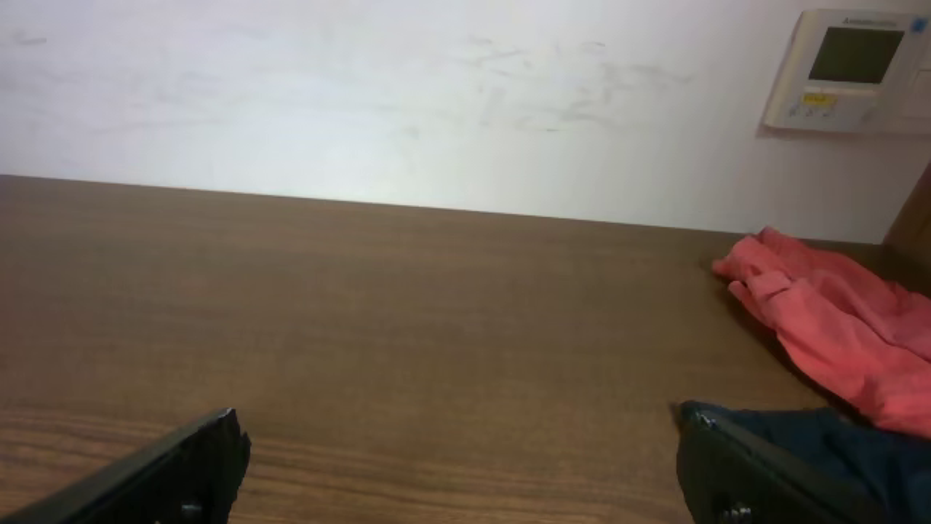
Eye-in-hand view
Prompt: my fingertips and the navy garment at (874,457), less than 700 mm apart?
Response: Yes.

